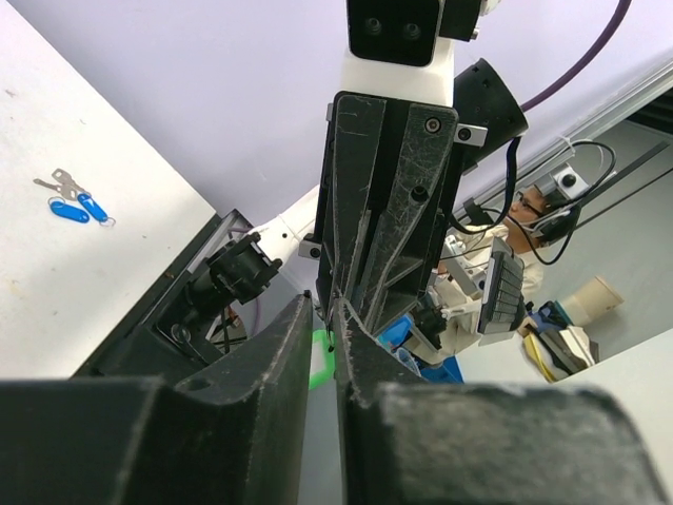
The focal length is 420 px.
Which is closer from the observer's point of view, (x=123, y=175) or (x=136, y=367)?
(x=136, y=367)

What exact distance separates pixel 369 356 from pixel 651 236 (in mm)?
3667

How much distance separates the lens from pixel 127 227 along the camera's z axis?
602mm

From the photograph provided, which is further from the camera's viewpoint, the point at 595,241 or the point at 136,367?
the point at 595,241

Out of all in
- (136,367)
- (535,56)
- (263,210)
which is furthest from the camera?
(263,210)

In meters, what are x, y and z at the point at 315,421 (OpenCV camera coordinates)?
(-0.036, 0.287, 0.701)

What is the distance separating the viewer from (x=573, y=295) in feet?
9.290

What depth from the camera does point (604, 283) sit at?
2727 millimetres

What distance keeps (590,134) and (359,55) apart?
70.1 cm

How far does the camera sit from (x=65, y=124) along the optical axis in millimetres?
615

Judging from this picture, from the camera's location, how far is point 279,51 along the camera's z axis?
74.3cm

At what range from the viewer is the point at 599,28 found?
2.270 feet

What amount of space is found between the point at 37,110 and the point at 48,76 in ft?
0.318

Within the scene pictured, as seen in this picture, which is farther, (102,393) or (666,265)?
(666,265)

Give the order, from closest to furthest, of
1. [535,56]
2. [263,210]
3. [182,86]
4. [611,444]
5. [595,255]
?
[611,444], [535,56], [182,86], [263,210], [595,255]

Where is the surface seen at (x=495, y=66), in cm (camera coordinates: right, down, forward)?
(28.1, -32.7, 72.9)

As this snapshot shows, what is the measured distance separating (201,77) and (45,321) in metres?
0.528

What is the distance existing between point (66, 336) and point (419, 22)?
0.452m

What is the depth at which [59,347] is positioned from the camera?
0.422m

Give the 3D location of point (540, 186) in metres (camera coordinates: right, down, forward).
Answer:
(0.385, -0.125, 0.778)

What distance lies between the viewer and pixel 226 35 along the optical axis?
0.737 m

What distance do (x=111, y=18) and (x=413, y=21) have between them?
0.774m

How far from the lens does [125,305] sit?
0.521m
